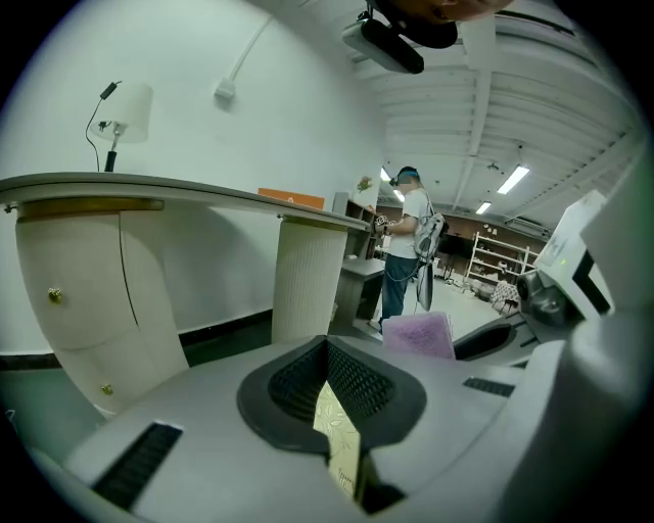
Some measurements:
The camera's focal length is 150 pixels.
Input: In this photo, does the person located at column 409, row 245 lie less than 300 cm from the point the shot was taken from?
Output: Yes
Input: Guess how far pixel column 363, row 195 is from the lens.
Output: Approximately 166.2 cm
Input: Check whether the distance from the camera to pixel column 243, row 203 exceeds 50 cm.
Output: No
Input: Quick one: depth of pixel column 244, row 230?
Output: Approximately 77.2 cm
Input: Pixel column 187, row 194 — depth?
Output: Approximately 18.7 cm
